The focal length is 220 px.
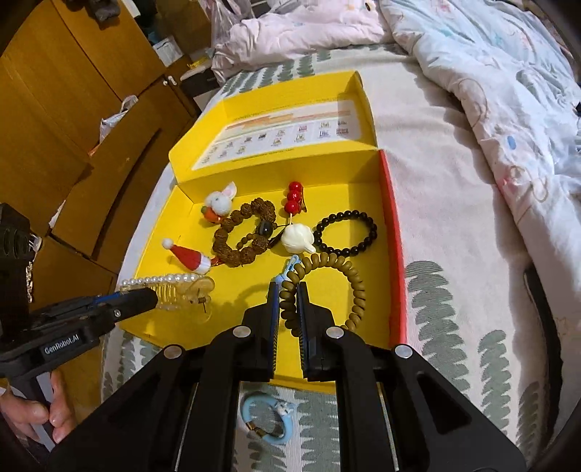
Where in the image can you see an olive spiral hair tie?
(349, 276)

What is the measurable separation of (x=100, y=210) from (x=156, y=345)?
848 mm

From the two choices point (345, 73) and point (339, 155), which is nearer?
point (339, 155)

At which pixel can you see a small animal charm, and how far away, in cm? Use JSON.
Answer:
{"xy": [269, 418], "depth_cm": 18.0}

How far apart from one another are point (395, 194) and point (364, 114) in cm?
15.1

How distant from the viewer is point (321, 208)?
287mm

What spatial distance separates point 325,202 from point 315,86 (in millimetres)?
305

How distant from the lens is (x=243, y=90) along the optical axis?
57.4 centimetres

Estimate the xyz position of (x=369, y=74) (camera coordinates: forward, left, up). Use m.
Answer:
(0.441, -0.210, 0.404)

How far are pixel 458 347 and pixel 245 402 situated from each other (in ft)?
0.749

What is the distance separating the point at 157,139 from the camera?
3.366ft

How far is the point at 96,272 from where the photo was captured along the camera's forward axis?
2.693 feet

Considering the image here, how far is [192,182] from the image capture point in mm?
346

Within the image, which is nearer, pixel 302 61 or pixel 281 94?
pixel 281 94

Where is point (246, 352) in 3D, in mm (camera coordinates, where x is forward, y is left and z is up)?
(73, 15, -43)

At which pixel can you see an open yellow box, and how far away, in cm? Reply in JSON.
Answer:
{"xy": [338, 305], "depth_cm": 21.2}

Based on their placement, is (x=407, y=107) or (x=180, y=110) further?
(x=180, y=110)

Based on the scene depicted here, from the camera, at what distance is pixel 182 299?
16.8 cm

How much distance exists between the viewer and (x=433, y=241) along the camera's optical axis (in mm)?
218

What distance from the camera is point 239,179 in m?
0.326
